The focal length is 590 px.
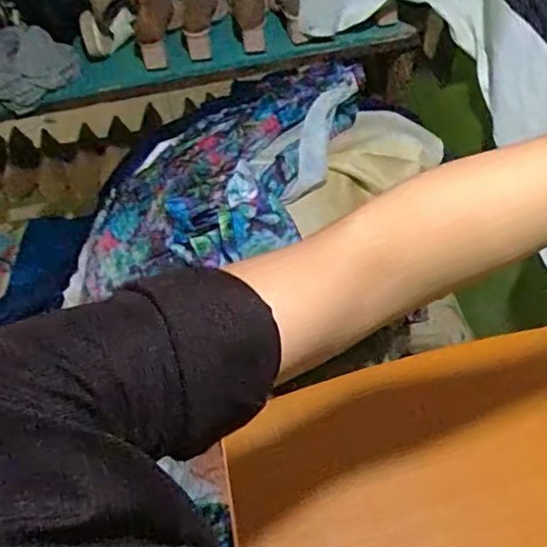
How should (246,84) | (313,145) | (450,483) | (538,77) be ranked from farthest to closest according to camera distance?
(246,84)
(538,77)
(313,145)
(450,483)

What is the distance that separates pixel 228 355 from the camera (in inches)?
11.48

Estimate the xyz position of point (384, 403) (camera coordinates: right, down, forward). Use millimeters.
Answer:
(137, 161, 728)

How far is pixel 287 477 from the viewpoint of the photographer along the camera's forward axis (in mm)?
690

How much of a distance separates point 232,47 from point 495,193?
103.8 cm

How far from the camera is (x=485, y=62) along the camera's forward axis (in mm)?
1153

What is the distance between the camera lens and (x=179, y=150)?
107.9 cm

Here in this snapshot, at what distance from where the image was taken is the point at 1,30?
45.82 inches

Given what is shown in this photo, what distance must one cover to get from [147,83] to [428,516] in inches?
37.77

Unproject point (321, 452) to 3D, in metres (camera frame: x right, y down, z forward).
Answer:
(0.057, 0.213, 0.707)

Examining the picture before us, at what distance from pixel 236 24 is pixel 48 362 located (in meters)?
1.172

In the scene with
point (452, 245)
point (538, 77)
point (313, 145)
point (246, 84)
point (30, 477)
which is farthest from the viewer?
point (246, 84)

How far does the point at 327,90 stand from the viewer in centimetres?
109.5

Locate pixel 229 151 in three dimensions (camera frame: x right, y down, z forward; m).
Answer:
(-0.073, -0.206, 1.007)

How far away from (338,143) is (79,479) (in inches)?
34.88

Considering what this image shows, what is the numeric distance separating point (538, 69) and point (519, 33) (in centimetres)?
7.6

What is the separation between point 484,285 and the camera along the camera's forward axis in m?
1.207

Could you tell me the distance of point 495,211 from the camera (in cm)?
33.3

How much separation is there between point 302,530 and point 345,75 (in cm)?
86.4

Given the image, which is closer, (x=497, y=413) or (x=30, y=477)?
(x=30, y=477)

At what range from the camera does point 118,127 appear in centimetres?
160.9

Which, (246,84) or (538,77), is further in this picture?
(246,84)
